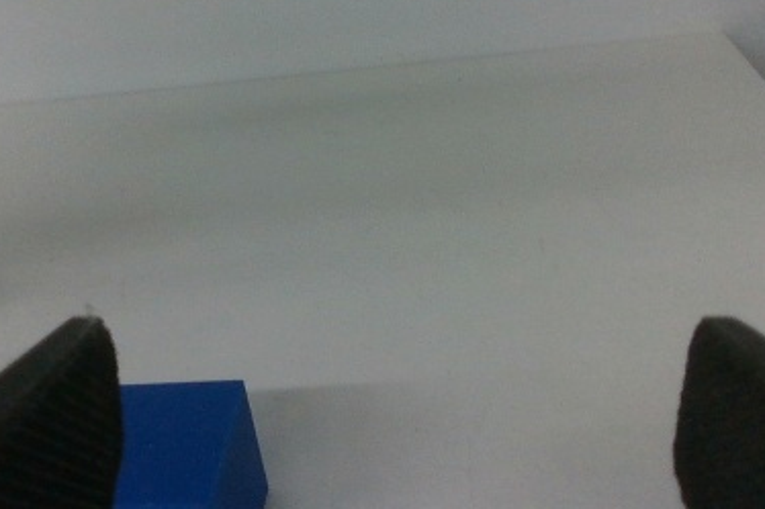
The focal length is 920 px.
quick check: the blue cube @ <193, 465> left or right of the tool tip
left
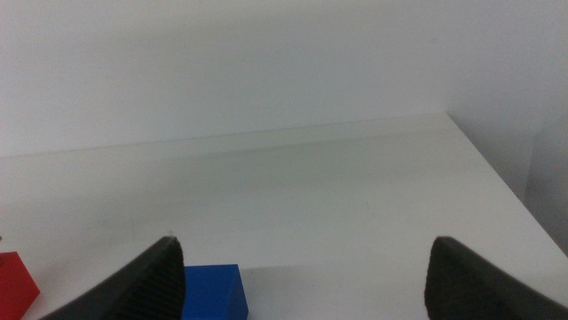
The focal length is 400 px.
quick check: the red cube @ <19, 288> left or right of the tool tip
left
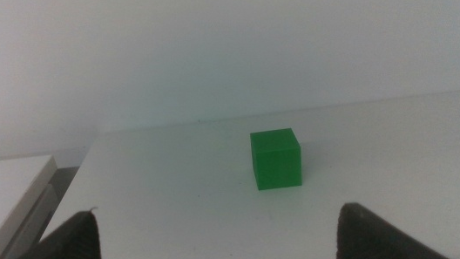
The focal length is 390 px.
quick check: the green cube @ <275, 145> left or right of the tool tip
right
